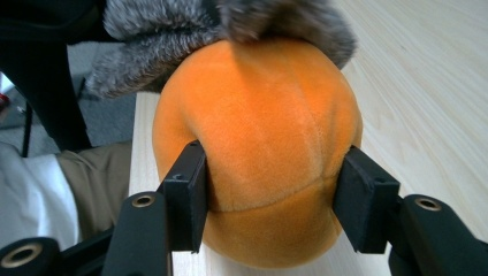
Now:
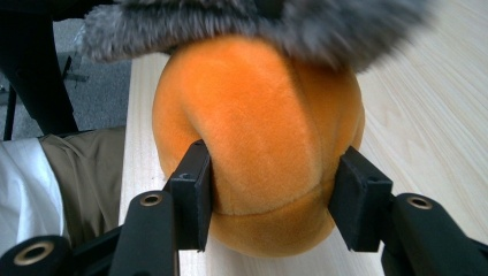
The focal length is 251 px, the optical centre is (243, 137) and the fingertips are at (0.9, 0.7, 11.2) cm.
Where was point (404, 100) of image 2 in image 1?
[397, 103]
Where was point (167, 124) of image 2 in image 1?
[165, 132]
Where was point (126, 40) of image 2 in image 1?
[125, 72]
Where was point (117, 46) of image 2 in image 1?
[119, 78]
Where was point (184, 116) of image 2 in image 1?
[181, 120]
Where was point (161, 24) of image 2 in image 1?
[150, 52]
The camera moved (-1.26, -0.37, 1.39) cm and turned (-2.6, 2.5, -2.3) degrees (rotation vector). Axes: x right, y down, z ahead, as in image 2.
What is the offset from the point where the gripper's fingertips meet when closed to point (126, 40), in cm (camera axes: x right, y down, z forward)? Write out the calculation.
Same point in image 1: (125, 72)
Lens distortion: small
Corrected for the turn = (125, 72) rotated by (2.6, -2.5, 2.3) degrees = (113, 53)
Shift in x = 113 − 126 = -13 px
Pixels from centre = 113 − 243 = -130 px
Depth = (focal length × move right − pixels from centre × move ahead) / shift = (251 × (-1.26) − (-130) × 1.39) / (-13) = (-316.26 − (-180.7)) / (-13) = -135.56 / (-13) = 10.4 cm
Right of the camera = (x − centre x) × depth / focal length = (126 − 243) × 10.4 / 251 = -4.8 cm
Down from the camera = (y − centre y) × depth / focal length = (40 − 137) × 10.4 / 251 = -4.0 cm
From the fingertips = (right, down, depth) − fingertips = (-4.8, -4.0, 10.4) − (0.9, 0.7, 11.2) = (-5.7, -4.7, -0.8) cm
Between the fingers? no
